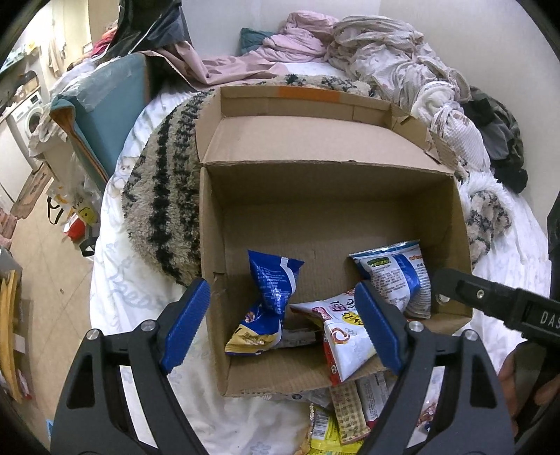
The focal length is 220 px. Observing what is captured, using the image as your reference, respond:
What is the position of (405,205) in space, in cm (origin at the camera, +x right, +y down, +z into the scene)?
(19.0, -3.0, 29.1)

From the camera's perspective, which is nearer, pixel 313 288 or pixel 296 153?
pixel 296 153

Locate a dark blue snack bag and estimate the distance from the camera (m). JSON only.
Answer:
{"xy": [271, 294], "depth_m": 0.186}

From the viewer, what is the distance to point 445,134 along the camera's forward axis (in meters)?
0.376

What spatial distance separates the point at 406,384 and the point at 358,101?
36.9 cm

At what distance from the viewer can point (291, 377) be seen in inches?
5.91

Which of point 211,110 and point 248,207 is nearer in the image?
point 211,110

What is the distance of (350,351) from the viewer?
0.144 meters

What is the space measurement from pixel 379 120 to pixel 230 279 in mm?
347

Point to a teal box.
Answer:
[102, 109]

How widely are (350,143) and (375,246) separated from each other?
13.9 centimetres

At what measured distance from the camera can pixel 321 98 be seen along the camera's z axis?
0.957 feet

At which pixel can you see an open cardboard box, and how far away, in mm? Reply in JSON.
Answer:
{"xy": [326, 207], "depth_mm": 274}

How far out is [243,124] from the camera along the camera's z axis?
245 millimetres

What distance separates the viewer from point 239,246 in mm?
247

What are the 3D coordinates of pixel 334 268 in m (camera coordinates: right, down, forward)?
(0.064, 0.054, 0.253)

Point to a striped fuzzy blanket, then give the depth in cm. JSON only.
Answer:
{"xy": [165, 196], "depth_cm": 22.6}

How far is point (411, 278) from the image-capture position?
0.695 feet

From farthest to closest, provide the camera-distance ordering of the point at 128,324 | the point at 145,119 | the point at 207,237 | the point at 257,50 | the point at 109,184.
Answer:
the point at 257,50, the point at 145,119, the point at 109,184, the point at 128,324, the point at 207,237

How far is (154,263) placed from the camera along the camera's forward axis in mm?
211

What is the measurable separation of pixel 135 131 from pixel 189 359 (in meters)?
0.543
